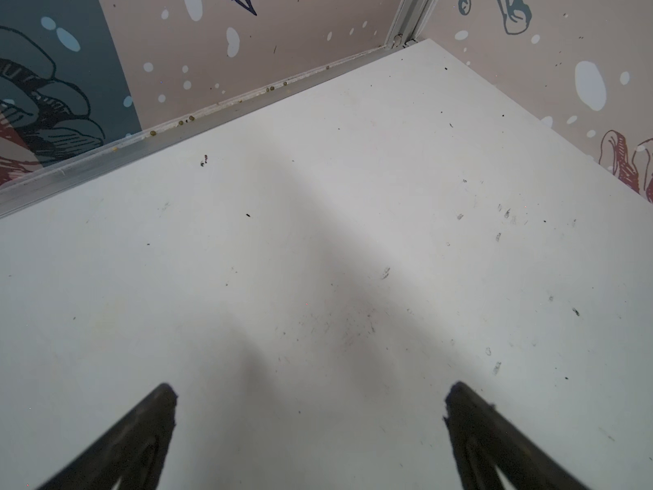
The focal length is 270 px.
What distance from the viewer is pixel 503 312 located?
23.3 centimetres

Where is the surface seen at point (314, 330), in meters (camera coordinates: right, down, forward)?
(-0.008, 0.052, 0.181)

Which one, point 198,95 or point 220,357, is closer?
point 220,357

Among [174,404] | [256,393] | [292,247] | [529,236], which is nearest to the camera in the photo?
[174,404]

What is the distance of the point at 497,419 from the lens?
0.079 metres

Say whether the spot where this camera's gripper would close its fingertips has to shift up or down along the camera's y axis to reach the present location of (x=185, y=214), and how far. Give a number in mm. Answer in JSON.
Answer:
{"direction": "up", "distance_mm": 69}

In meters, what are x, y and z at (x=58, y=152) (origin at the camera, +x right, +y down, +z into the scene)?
(-0.234, -0.075, 0.223)

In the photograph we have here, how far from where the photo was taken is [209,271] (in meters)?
0.178

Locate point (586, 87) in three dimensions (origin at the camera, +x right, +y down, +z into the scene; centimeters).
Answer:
(35.6, -20.3, 39.8)

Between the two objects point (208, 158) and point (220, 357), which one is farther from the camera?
point (208, 158)

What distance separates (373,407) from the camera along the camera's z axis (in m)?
0.171

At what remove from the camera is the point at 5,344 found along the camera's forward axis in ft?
0.430

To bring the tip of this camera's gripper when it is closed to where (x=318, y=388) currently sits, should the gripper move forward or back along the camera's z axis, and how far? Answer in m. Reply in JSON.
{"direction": "forward", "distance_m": 0.071}

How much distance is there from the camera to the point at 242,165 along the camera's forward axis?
0.226 m

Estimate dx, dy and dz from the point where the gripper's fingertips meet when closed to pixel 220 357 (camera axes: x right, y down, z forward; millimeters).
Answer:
(-55, 12, 63)

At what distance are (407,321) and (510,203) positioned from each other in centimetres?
19.1

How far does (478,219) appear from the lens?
0.277 metres

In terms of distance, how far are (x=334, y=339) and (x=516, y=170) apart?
29.8cm

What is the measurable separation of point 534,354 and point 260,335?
0.681 feet

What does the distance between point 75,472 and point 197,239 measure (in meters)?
0.141

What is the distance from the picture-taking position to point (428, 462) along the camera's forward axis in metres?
0.166

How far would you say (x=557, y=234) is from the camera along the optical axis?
0.300m

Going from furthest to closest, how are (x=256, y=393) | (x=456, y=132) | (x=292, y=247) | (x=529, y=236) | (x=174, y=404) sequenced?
(x=456, y=132), (x=529, y=236), (x=292, y=247), (x=256, y=393), (x=174, y=404)

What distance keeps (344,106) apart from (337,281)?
195mm

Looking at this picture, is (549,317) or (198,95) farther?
(198,95)

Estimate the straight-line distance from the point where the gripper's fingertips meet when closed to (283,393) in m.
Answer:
0.074

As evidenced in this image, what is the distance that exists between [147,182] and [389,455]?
230 millimetres
